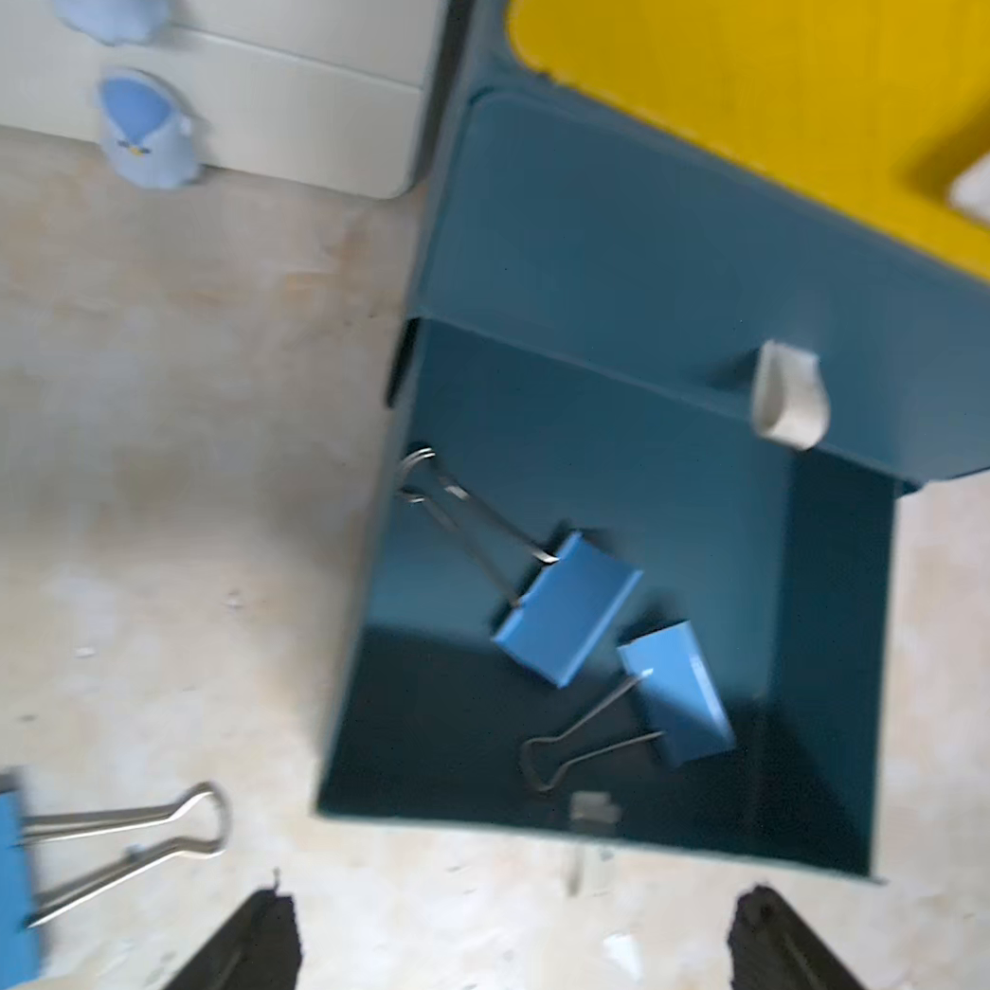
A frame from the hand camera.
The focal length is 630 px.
For the small white handle to get to the drawer @ x=614, y=253, it must be dragged across the image to the left.
Decreasing the gripper's distance from the blue binder clip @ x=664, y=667 requires a lateral move to the right.
Considering only the image's vertical axis, the way the drawer @ x=614, y=253 lies from the blue binder clip is up.
Pushing the blue binder clip to the drawer @ x=614, y=253 moves it, in depth from the camera, closer
The vertical direction in the image that takes the gripper away from the small white handle is down.
Along the camera's depth axis, the blue binder clip relative to the small white handle is farther.
